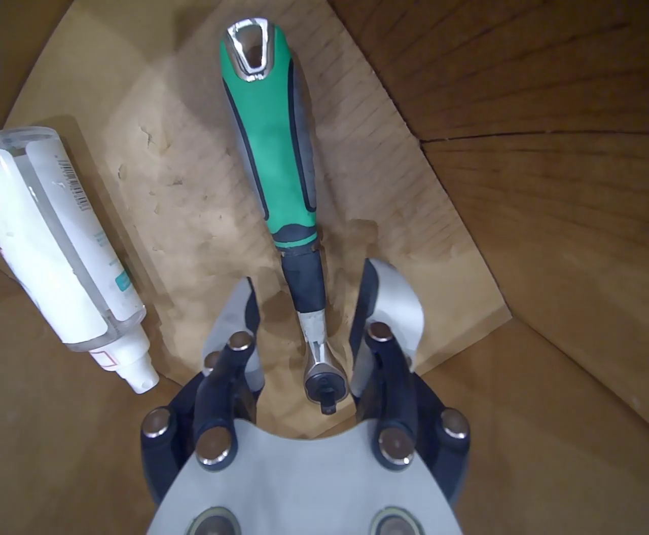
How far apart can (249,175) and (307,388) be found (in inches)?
4.89

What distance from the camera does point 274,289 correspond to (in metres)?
0.15

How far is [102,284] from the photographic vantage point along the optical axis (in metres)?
0.11

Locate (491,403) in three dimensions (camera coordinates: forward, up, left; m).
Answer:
(0.149, -0.087, -0.110)

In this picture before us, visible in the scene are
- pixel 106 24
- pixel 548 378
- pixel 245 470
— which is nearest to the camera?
pixel 245 470

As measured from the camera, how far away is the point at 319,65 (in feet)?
0.33

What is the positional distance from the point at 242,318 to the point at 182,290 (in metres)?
0.07

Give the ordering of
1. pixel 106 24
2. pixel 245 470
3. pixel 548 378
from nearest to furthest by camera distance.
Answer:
pixel 245 470, pixel 106 24, pixel 548 378

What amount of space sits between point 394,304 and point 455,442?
0.05m

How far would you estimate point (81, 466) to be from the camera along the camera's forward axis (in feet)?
0.37

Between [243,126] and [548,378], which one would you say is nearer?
[243,126]

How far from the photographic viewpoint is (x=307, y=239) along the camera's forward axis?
11.1cm

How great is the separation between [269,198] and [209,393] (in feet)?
0.24

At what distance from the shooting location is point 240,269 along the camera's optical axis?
140 mm

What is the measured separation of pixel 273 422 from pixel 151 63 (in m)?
0.24

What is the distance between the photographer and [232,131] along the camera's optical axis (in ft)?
0.36

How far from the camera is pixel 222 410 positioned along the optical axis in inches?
2.56

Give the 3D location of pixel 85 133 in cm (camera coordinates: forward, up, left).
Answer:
(10.4, 6.2, 10.7)

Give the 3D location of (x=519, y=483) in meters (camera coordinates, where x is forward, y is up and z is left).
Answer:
(0.116, -0.114, -0.106)

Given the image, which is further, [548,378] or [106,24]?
[548,378]

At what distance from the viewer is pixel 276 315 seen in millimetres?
155

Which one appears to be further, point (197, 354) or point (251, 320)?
point (197, 354)

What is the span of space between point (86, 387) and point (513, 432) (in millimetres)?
252
